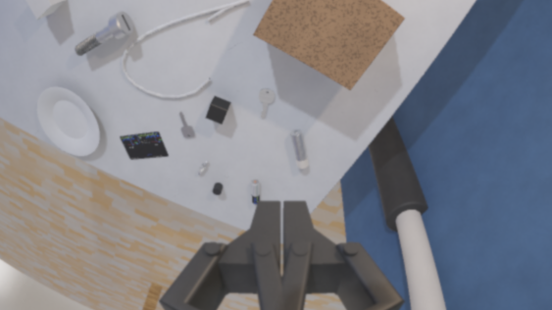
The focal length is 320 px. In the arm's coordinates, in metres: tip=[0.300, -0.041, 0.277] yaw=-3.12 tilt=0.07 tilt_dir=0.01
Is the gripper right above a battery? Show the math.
Battery: at (299, 148)
Spot straight below the gripper: (297, 29)
Offset right in the picture ≈ 0.007 m
Offset up in the picture ≈ -0.201 m
Picture right, in the arm's axes = (cos(yaw), sin(yaw)) = (cos(-3.12), sin(-3.12)) = (-1.000, -0.022)
Picture up, in the arm's axes = (-sin(yaw), cos(yaw)) = (0.022, -1.000)
Move = offset right × picture right + offset up × picture up = 0.007 × (-1.000, -0.022) + (-0.201) × (0.022, -1.000) = (-0.011, 0.201) m
New position = tip + move = (0.300, -0.041) + (-0.011, 0.201) = (0.289, 0.160) m
Distance to move = √((-0.011)² + 0.201²) = 0.201 m
Lined up (within 0.02 m)? 0.201 ≥ 0.02, so no
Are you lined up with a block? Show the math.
Block: at (218, 110)
Spot straight below the gripper: (297, 29)
Offset right in the picture ≈ -0.112 m
Offset up in the picture ≈ -0.132 m
Picture right, in the arm's axes = (cos(yaw), sin(yaw)) = (cos(-3.12), sin(-3.12)) = (-1.000, -0.022)
Picture up, in the arm's axes = (-sin(yaw), cos(yaw)) = (0.022, -1.000)
Move = offset right × picture right + offset up × picture up = -0.112 × (-1.000, -0.022) + (-0.132) × (0.022, -1.000) = (0.109, 0.134) m
New position = tip + move = (0.300, -0.041) + (0.109, 0.134) = (0.409, 0.093) m
Distance to move = √(0.109² + 0.134²) = 0.173 m
Lined up (within 0.02 m)? 0.173 ≥ 0.02, so no
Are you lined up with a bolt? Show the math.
Bolt: at (115, 27)
Spot straight below the gripper: (297, 29)
Offset right in the picture ≈ -0.243 m
Offset up in the picture ≈ 0.004 m
Picture right, in the arm's axes = (cos(yaw), sin(yaw)) = (cos(-3.12), sin(-3.12)) = (-1.000, -0.022)
Picture up, in the arm's axes = (-sin(yaw), cos(yaw)) = (0.022, -1.000)
Move = offset right × picture right + offset up × picture up = -0.243 × (-1.000, -0.022) + 0.004 × (0.022, -1.000) = (0.243, 0.001) m
New position = tip + move = (0.300, -0.041) + (0.243, 0.001) = (0.543, -0.040) m
Distance to move = √(0.243² + 0.001²) = 0.243 m
Lined up (within 0.02 m)? 0.243 ≥ 0.02, so no
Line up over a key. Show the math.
Key: at (186, 128)
Spot straight below the gripper: (297, 29)
Offset right in the picture ≈ -0.176 m
Offset up in the picture ≈ -0.179 m
Picture right, in the arm's axes = (cos(yaw), sin(yaw)) = (cos(-3.12), sin(-3.12)) = (-1.000, -0.022)
Picture up, in the arm's axes = (-sin(yaw), cos(yaw)) = (0.022, -1.000)
Move = offset right × picture right + offset up × picture up = -0.176 × (-1.000, -0.022) + (-0.179) × (0.022, -1.000) = (0.172, 0.183) m
New position = tip + move = (0.300, -0.041) + (0.172, 0.183) = (0.472, 0.142) m
Distance to move = √(0.172² + 0.183²) = 0.251 m
Lined up before moving (within 0.02 m)? 0.251 ≥ 0.02, so no
